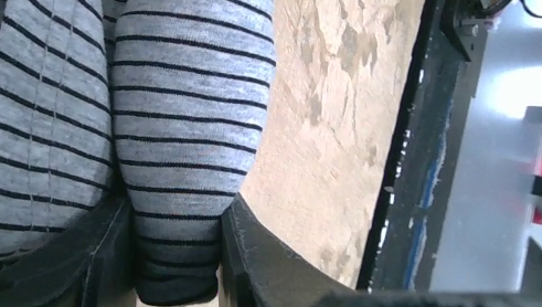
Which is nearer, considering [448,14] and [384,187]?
[384,187]

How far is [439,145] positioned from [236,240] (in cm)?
33.3

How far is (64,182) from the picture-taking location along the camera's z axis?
97 mm

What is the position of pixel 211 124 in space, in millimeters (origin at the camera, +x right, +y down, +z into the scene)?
(-14, -7, 111)

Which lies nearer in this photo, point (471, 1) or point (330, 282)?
point (330, 282)

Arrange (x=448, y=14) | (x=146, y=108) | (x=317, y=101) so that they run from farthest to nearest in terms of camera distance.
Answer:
(x=448, y=14)
(x=317, y=101)
(x=146, y=108)

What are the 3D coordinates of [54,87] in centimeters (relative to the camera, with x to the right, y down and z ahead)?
(-4.4, -1.3, 9.1)

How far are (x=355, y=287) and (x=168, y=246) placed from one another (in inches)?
9.09

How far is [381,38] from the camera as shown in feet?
0.974

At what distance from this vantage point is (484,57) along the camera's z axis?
0.469 metres

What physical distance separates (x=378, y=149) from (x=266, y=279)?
0.249m

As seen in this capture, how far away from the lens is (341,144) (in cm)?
27.4

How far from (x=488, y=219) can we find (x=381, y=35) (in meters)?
0.347

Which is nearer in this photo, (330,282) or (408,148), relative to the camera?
(330,282)

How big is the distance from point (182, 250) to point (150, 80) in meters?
0.041

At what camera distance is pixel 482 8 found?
39.3 cm

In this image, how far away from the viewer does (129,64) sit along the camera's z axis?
0.347ft

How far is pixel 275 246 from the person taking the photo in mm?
94

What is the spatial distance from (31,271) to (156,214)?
1.50 inches

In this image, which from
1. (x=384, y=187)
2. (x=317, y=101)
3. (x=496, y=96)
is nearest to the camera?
(x=317, y=101)

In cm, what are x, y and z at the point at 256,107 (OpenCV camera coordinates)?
(-0.4, -1.1, 11.8)

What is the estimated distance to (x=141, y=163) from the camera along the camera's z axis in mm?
109

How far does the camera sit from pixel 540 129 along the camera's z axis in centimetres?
77.1
